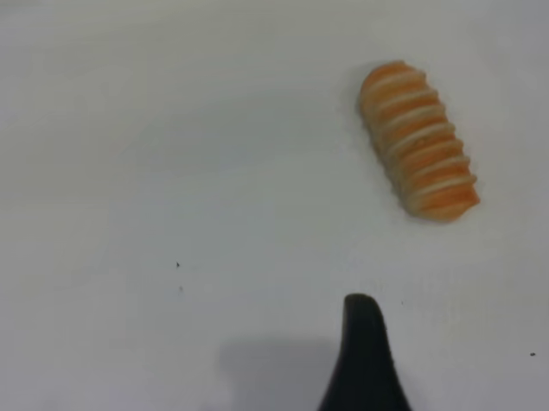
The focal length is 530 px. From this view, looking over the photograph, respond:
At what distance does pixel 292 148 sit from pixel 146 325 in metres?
0.198

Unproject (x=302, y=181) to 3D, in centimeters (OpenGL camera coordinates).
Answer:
(2.5, 2.1, -46.9)

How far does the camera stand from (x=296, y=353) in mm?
429

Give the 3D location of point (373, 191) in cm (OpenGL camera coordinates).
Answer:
(8.7, 1.3, -46.3)

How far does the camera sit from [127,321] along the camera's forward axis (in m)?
0.445

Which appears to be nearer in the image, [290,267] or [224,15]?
[290,267]

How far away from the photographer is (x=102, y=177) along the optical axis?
480 millimetres

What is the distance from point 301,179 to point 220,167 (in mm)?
73

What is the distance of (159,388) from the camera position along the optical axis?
428 mm

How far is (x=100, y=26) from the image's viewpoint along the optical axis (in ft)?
1.713

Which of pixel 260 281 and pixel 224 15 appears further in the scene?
pixel 224 15

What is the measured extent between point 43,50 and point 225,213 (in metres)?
0.243

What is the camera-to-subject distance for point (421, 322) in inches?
16.93

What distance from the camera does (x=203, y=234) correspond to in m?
0.461

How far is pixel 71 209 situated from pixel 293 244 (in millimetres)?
199

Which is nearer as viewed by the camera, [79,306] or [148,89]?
[79,306]

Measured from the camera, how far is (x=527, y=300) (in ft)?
1.411

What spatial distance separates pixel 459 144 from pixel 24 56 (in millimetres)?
411

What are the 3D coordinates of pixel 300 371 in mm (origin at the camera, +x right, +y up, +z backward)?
(21, -134, -425)

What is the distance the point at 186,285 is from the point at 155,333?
0.046m

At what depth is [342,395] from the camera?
0.086 m
